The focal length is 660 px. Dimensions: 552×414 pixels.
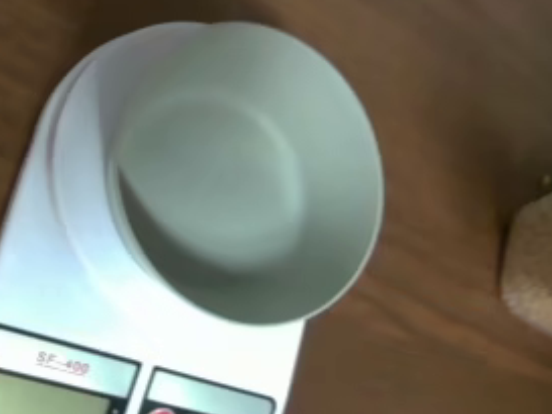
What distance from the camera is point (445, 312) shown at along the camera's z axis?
41.6 cm

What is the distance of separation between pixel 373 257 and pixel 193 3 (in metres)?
0.174

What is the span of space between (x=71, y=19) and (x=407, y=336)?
0.840 feet

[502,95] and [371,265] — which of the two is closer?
[371,265]

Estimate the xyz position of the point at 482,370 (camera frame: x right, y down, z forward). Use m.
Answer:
(0.133, 0.107, 0.427)

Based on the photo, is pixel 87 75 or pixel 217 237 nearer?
pixel 87 75

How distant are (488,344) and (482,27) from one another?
215 millimetres

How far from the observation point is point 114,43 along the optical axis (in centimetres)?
28.5

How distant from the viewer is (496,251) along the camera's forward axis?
44.9cm

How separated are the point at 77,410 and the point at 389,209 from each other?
8.64 inches

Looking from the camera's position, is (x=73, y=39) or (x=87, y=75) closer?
(x=87, y=75)

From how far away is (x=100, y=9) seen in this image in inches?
12.63

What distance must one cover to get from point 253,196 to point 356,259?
60 millimetres

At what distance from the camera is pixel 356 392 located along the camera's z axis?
0.371 meters

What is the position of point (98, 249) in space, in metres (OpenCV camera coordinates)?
(-0.073, 0.018, 0.265)

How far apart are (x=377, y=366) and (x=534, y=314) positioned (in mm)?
117

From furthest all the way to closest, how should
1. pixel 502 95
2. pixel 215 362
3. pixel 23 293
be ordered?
pixel 502 95 → pixel 215 362 → pixel 23 293

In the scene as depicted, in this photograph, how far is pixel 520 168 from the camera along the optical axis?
47.2 centimetres

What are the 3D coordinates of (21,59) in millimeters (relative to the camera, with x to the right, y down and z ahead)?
(-116, -67, 297)

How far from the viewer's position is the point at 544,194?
48.3 centimetres

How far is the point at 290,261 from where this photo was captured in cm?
30.1

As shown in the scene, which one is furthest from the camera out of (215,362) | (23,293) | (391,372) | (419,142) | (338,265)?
(419,142)

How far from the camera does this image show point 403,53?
426mm
